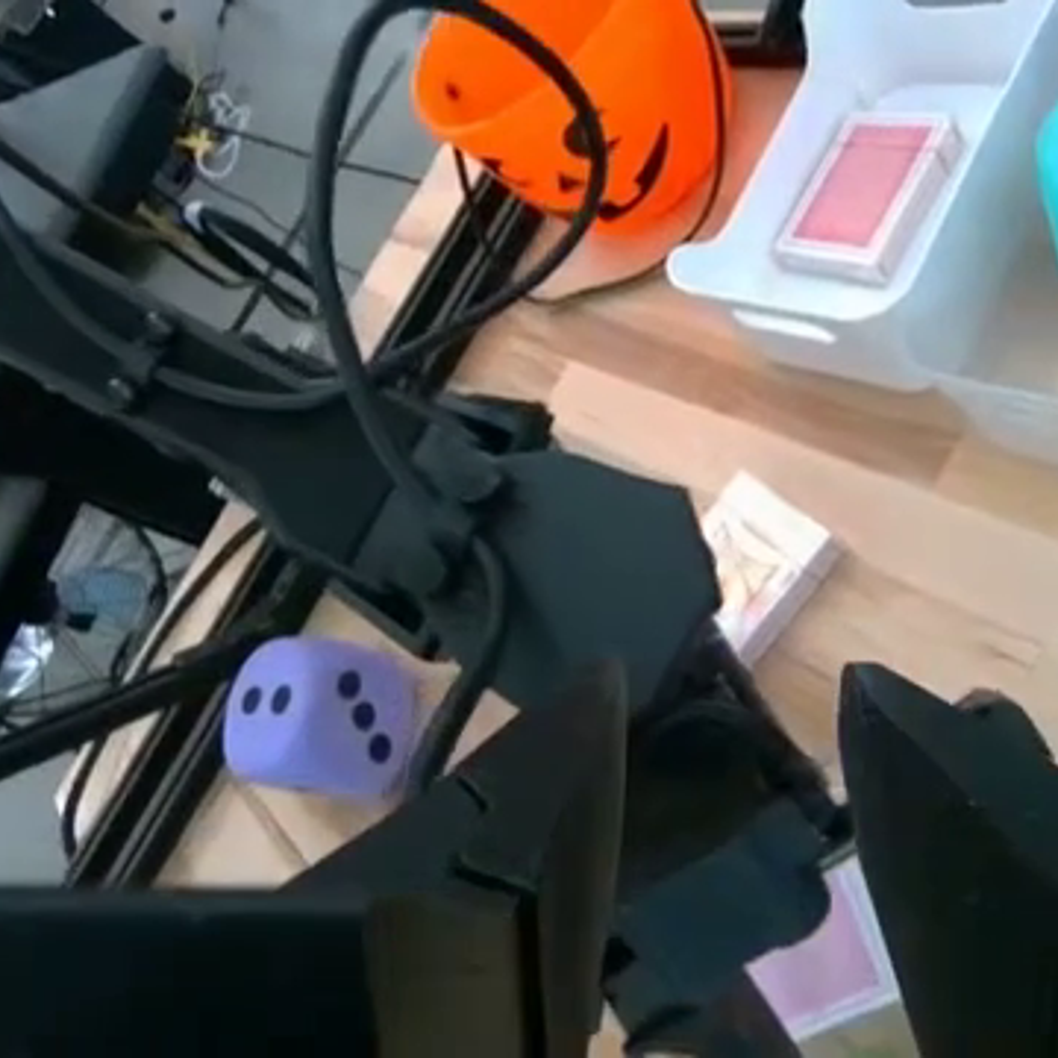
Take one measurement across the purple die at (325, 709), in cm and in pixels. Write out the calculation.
Real size ≈ 8.5 cm
Edge pixels: (313, 791), (337, 640)
Apparent size = √((337 - 313)² + (791 - 640)²) = 153 px
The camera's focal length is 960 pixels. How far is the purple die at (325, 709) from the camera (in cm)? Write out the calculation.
Depth = focal length × real size / apparent size = 960 × 8.5 / 153 = 53.3 cm
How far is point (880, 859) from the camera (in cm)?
9.2
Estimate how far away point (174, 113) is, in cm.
96.6
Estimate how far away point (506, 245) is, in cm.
69.0
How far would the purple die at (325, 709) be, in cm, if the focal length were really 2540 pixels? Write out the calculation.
Depth = focal length × real size / apparent size = 2540 × 8.5 / 153 = 141.1 cm
